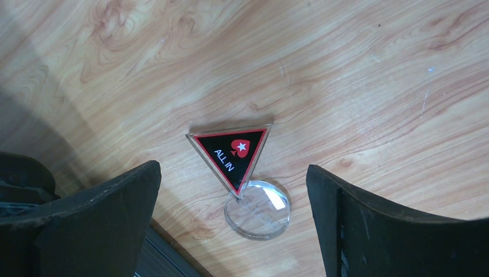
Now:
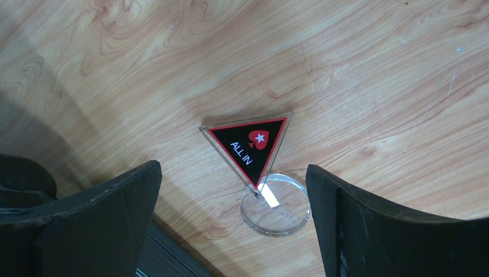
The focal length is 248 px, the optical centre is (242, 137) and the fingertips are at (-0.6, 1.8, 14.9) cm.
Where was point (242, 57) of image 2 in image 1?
[226, 71]
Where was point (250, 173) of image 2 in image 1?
[232, 180]
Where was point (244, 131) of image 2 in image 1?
[227, 140]
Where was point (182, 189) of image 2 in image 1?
[171, 191]
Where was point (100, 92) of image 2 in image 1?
[98, 98]
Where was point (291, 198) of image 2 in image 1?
[272, 204]
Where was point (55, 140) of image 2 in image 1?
[57, 141]
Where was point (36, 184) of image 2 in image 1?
[36, 182]
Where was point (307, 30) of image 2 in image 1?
[286, 48]
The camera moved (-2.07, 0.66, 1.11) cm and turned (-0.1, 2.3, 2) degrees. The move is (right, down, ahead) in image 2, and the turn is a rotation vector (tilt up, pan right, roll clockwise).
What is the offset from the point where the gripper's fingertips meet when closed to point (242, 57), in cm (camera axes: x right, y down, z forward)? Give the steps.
Match in image 1: (226, 71)
Lens distortion: small
Corrected for the turn = (226, 71) rotated by (0.1, -2.3, -2) degrees = (214, 71)
Disparity in x = 214 - 242 = -28 px
Pixels from centre = 214 - 242 = -28 px
Depth = (focal length * move right - pixels from centre * move ahead) / disparity = (248 * (-2.07) - (-28) * 1.11) / (-28) = (-513.36 - (-31.08)) / (-28) = -482.28 / (-28) = 17.2 cm
Right of the camera = (x - centre x) * depth / focal length = (242 - 242) * 17.2 / 248 = 0.0 cm
Down from the camera = (y - centre y) * depth / focal length = (57 - 137) * 17.2 / 248 = -5.5 cm
From the fingertips = (right, down, depth) - fingertips = (0.0, -5.5, 17.2) - (-0.6, 1.8, 14.9) = (0.6, -7.3, 2.3) cm
Between the fingers? no
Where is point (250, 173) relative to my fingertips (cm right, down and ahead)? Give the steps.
Match in image 1: (232, 180)
Lens distortion: small
Corrected for the turn = (232, 180) rotated by (0.1, -2.3, -2) degrees = (224, 180)
Disparity in x = 224 - 250 = -26 px
Pixels from centre = 224 - 242 = -18 px
Depth = (focal length * move right - pixels from centre * move ahead) / disparity = (248 * (-2.07) - (-18) * 1.11) / (-26) = (-513.36 - (-19.98)) / (-26) = -493.38 / (-26) = 19.0 cm
Right of the camera = (x - centre x) * depth / focal length = (250 - 242) * 19.0 / 248 = 0.6 cm
Down from the camera = (y - centre y) * depth / focal length = (173 - 137) * 19.0 / 248 = 2.8 cm
From the fingertips = (right, down, depth) - fingertips = (0.6, 2.8, 19.0) - (-0.6, 1.8, 14.9) = (1.2, 1.0, 4.1) cm
Between the fingers? no
